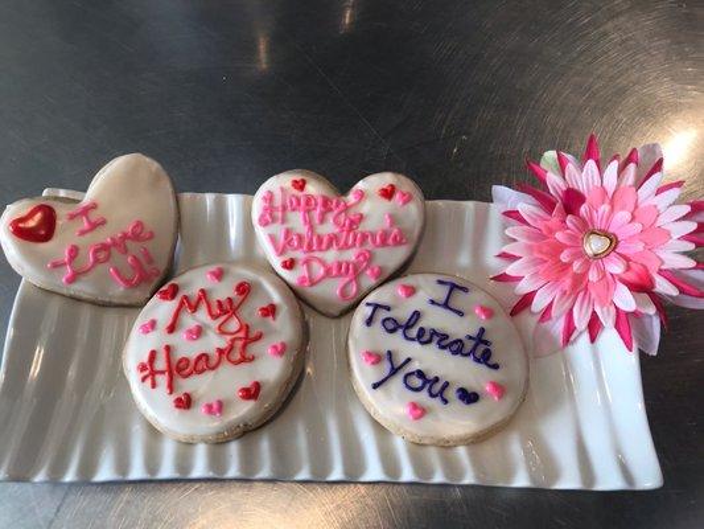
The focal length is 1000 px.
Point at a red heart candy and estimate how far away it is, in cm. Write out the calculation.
Pixel: (36, 224)
Endpoints: (12, 233), (56, 216)
Size in pixels = √((56 - 12)² + (233 - 216)²) = 47 px
Real size ≈ 2.1 cm
Depth = focal length · real size / size in pixels = 1000 · 2.1 / 47 = 44.7 cm
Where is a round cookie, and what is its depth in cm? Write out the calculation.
Pixel: (436, 360)
Endpoints: (357, 308), (514, 411)
Size in pixels = √((514 - 357)² + (411 - 308)²) = 188 px
Real size ≈ 8.3 cm
Depth = focal length · real size / size in pixels = 1000 · 8.3 / 188 = 44.1 cm
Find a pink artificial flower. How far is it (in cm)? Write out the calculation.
Pixel: (601, 246)
Endpoints: (495, 199), (702, 288)
Size in pixels = √((702 - 495)² + (288 - 199)²) = 225 px
Real size ≈ 9.8 cm
Depth = focal length · real size / size in pixels = 1000 · 9.8 / 225 = 43.6 cm
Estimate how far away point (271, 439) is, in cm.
43.5
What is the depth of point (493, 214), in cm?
47.6
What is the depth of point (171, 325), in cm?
44.5
